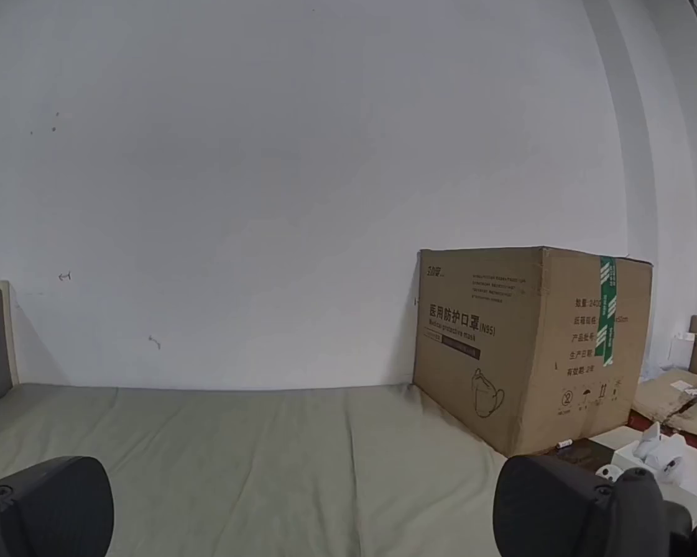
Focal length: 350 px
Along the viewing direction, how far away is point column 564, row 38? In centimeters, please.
Its depth is about 142.5 centimeters.
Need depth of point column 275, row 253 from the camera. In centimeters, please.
113.4 centimeters or so.
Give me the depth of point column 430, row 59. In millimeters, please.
I'd estimate 1238 millimeters.
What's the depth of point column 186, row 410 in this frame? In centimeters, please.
About 88.8 centimeters from the camera.
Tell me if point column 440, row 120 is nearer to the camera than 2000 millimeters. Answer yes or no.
Yes
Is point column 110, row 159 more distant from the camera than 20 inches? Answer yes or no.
Yes
